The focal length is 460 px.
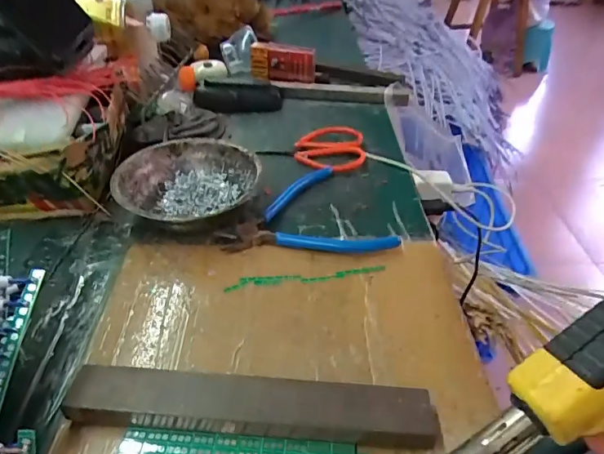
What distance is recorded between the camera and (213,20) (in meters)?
0.698

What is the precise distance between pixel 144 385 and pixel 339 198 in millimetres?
253

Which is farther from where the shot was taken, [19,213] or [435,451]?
[19,213]

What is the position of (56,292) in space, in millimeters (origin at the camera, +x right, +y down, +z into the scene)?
(-186, 50, 345)

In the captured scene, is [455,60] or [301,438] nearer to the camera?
[301,438]

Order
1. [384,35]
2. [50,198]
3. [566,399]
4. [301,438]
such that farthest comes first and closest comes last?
[384,35] → [50,198] → [301,438] → [566,399]

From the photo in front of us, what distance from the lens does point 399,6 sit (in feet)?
5.371

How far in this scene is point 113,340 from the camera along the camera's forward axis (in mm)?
308

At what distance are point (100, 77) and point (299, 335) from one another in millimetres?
338

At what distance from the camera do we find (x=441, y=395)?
284 millimetres

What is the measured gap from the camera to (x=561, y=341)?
0.626ft

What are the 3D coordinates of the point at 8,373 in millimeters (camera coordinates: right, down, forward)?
(-146, 73, 227)

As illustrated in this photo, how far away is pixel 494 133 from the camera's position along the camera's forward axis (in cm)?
155.3

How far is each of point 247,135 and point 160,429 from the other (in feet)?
1.239

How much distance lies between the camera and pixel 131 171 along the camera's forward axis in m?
0.410

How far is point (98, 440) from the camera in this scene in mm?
255

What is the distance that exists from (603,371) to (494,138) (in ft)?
5.149

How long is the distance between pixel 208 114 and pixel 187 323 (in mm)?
300

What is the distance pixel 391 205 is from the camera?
43.8 centimetres

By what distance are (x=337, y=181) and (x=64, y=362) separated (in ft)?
0.955

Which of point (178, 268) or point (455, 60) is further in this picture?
point (455, 60)

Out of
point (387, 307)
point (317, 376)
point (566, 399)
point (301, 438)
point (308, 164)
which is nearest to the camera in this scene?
point (566, 399)

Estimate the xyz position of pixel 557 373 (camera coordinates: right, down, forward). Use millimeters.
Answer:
(102, 59, 182)
